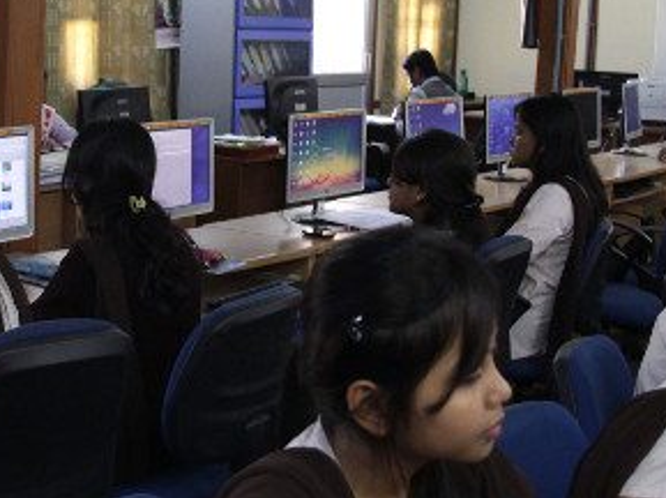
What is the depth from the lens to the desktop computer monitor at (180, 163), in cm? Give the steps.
Edges: (180, 121), (180, 219)
True size parallel to the image plane ≈ 34.8 cm
Apparent size = 219 - 121 = 98 px
Focal length ≈ 1280 px
Distance = focal length × true size / apparent size = 1280 × 34.8 / 98 = 454.5 cm
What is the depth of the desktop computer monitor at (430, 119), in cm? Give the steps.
Edges: (404, 117), (463, 117)
True size parallel to the image plane ≈ 28.6 cm
Apparent size = 463 - 404 = 59 px
Distance = focal length × true size / apparent size = 1280 × 28.6 / 59 = 620.5 cm
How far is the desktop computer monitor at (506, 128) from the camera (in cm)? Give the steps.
Edges: (510, 94), (488, 164)
True size parallel to the image plane ≈ 35.7 cm
Apparent size = √((510 - 488)² + (164 - 94)²) = 73 px
Distance = focal length × true size / apparent size = 1280 × 35.7 / 73 = 626.0 cm
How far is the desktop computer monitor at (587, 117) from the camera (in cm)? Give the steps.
Edges: (570, 88), (599, 149)
True size parallel to the image plane ≈ 37.8 cm
Apparent size = √((599 - 570)² + (149 - 88)²) = 68 px
Distance = focal length × true size / apparent size = 1280 × 37.8 / 68 = 711.5 cm
